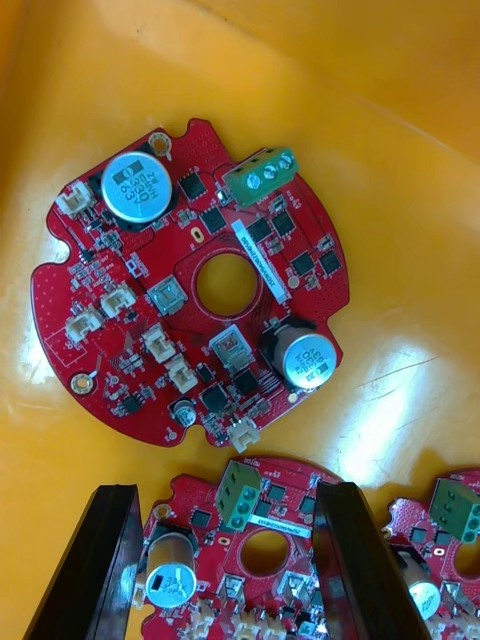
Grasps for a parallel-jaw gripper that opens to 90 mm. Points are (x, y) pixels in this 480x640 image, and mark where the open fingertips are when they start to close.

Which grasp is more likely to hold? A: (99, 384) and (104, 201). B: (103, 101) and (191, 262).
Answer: B

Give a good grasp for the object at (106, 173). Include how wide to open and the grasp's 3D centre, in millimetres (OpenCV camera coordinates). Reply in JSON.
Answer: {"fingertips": [[134, 90], [135, 286]], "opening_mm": 49, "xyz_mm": [-25, -30, 101]}

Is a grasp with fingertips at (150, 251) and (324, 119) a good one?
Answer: No

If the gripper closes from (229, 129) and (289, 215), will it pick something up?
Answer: Yes

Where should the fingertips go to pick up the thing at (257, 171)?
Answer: [[225, 121], [284, 231]]

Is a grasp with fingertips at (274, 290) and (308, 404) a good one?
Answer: Yes

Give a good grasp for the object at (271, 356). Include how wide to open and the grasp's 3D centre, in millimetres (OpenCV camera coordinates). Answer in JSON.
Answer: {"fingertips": [[256, 399], [335, 292]], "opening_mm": 40, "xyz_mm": [20, 11, 118]}

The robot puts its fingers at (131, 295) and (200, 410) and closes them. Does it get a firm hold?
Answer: No

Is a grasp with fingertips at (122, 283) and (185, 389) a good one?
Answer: No

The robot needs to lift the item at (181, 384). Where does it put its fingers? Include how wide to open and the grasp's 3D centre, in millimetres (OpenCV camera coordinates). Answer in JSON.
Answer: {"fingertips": [[107, 410], [234, 309]], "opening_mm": 46, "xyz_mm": [-17, 14, 113]}

